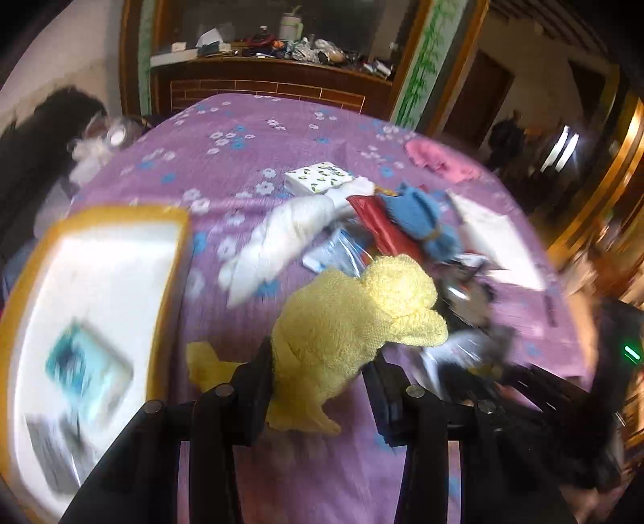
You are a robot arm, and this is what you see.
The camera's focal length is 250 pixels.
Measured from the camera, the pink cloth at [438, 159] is 43.1 cm away.
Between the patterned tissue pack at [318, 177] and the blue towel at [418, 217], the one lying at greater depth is the patterned tissue pack.
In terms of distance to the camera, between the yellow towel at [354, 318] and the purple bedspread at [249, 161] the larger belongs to the purple bedspread.
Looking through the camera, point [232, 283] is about 17.5 cm away.
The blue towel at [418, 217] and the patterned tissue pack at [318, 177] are 14.6 cm apart.
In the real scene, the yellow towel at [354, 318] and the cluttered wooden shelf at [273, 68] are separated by 116.8 cm, point to point.
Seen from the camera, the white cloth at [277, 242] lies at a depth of 19.3 cm.
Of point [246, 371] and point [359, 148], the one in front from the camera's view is point [246, 371].
